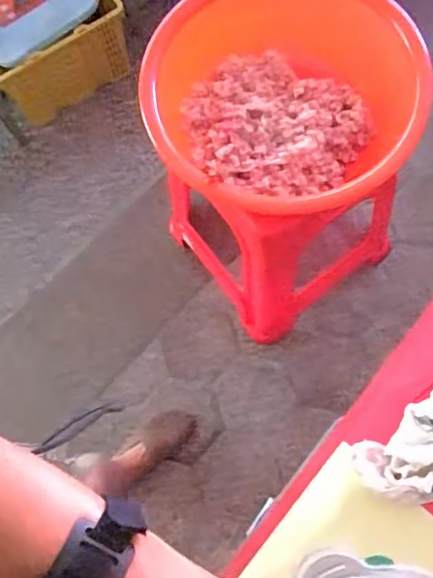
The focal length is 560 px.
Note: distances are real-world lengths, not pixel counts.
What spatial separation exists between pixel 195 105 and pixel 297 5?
210 millimetres

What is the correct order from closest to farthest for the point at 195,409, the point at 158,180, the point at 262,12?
the point at 262,12 → the point at 195,409 → the point at 158,180

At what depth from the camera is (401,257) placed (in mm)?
1267

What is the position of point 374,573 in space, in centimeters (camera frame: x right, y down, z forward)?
(10.1, 18.0, 36.3)

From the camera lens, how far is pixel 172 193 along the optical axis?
1148 millimetres

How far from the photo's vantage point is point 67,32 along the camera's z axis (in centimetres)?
119.8

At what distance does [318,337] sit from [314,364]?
64 mm

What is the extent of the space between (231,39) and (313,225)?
0.312 metres

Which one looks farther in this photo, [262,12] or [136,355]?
[136,355]

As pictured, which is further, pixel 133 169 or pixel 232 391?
pixel 133 169

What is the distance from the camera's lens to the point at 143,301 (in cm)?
129.7

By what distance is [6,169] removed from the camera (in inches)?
54.37

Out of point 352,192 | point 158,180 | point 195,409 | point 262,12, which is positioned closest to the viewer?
point 352,192

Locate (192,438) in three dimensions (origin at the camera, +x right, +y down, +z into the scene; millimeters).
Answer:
(-49, 306, 1176)

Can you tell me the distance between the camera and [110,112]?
1402mm

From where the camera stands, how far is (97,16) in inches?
48.63

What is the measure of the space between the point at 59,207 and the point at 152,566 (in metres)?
1.147

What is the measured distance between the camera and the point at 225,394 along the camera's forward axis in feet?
3.863

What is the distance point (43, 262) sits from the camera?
4.281 feet

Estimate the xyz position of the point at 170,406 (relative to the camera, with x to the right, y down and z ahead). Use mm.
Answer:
(-93, 241, 1177)

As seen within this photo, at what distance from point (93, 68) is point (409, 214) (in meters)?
0.819

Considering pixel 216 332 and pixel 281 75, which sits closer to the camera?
pixel 281 75

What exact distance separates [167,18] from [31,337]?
770mm
